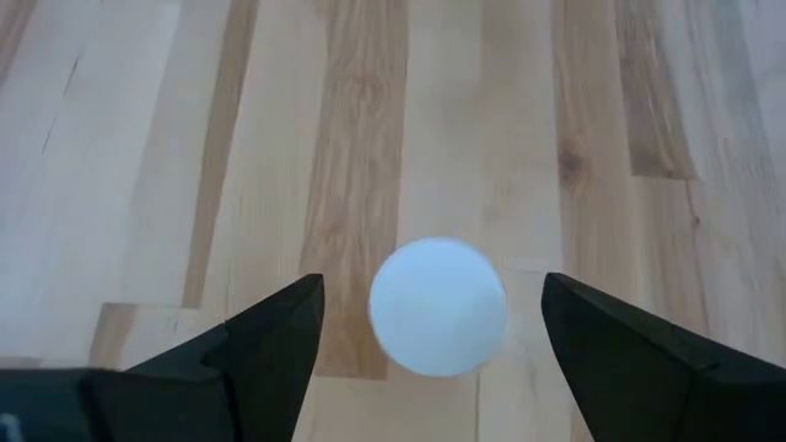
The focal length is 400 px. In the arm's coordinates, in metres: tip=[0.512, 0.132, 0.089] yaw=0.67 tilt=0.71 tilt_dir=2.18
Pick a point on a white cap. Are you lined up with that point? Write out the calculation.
White cap: at (440, 303)
Going straight down, the gripper lands at: (429, 305)
Offset right in the picture ≈ 0.004 m
Offset up in the picture ≈ 0.000 m
Picture right, in the arm's axes = (cos(yaw), sin(yaw)) = (cos(0.67), sin(0.67)) = (0.784, 0.621)
Picture up, in the arm's axes = (-sin(yaw), cos(yaw)) = (-0.621, 0.784)
Move = offset right × picture right + offset up × picture up = 0.004 × (0.784, 0.621) + 0.000 × (-0.621, 0.784) = (0.003, 0.002) m
Goal = tip + move = (0.512, 0.132) + (0.003, 0.002) = (0.515, 0.134) m
Distance to move = √(0.003² + 0.002²) = 0.004 m
Lined up (within 0.02 m)? 0.004 < 0.02, so yes
